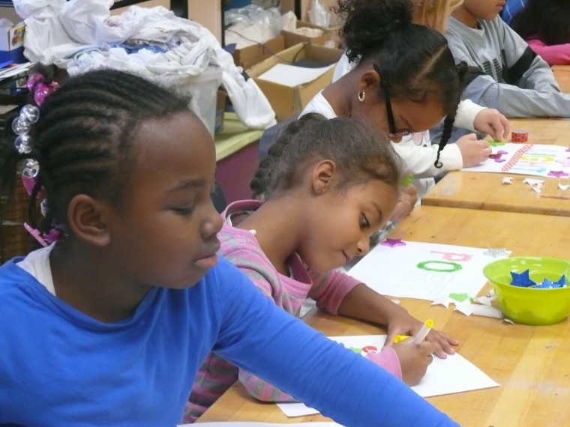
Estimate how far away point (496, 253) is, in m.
1.584
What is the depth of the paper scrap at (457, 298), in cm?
139.3
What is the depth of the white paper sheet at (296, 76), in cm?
388.3
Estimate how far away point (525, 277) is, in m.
1.333
